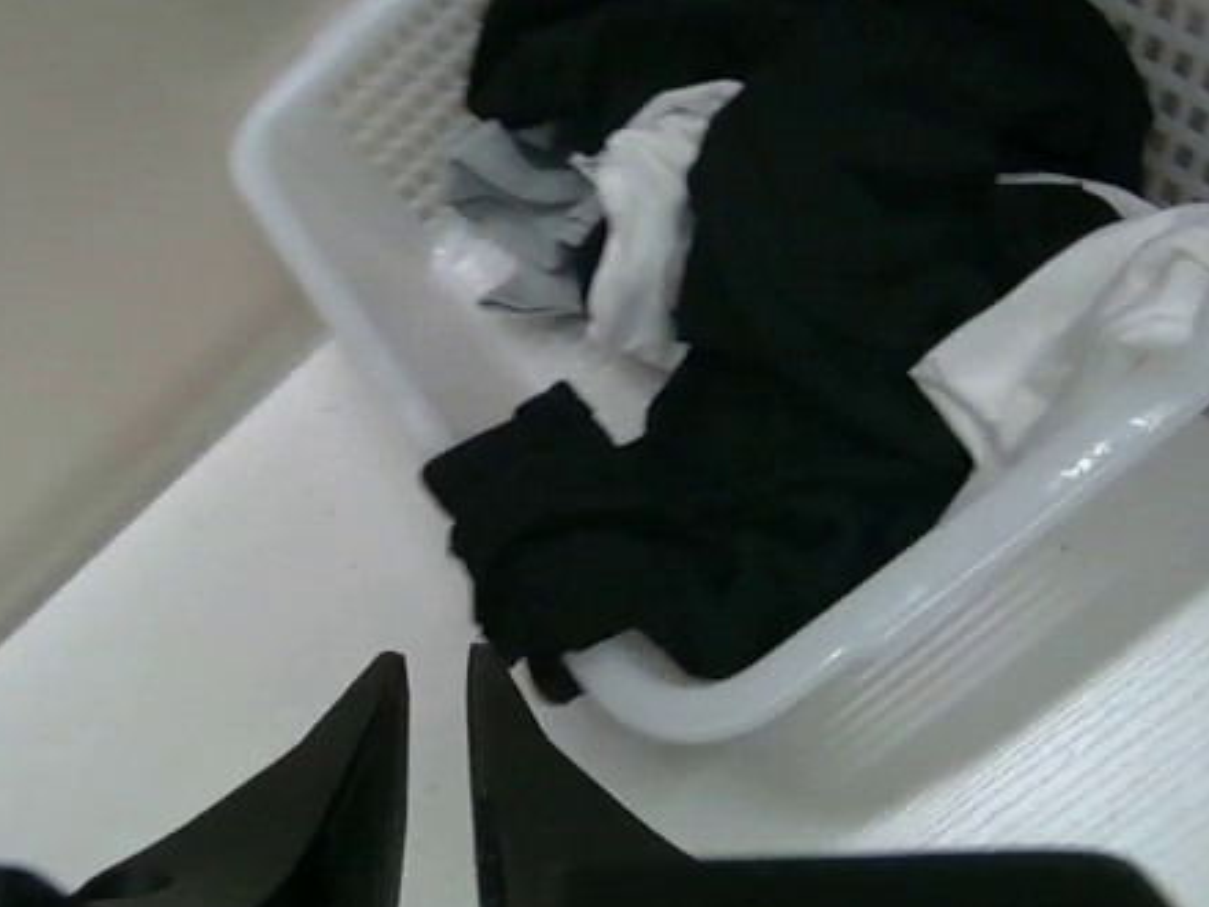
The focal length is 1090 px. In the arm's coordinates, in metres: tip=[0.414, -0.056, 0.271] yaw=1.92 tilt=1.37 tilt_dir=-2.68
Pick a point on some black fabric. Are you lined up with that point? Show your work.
Black fabric: pixel (916, 64)
Where the gripper would land if lowered straight down: (840, 896)
Error right in the picture ~ 0.083 m
Error up in the picture ~ 0.240 m
Picture right, in the arm's axes = (cos(yaw), sin(yaw)) = (cos(1.92), sin(1.92)) = (-0.342, 0.940)
Picture up, in the arm's axes = (-sin(yaw), cos(yaw)) = (-0.940, -0.342)
Move = error right * picture right + error up * picture up = 0.083 * (-0.342, 0.940) + 0.240 * (-0.940, -0.342) = (-0.254, -0.004) m
Goal = tip + move = (0.414, -0.056) + (-0.254, -0.004) = (0.160, -0.060) m
Length of the move = sqrt((-0.254)**2 + (-0.004)**2) = 0.254 m
Lined up (within 0.02 m)? 0.254 >= 0.02, so no
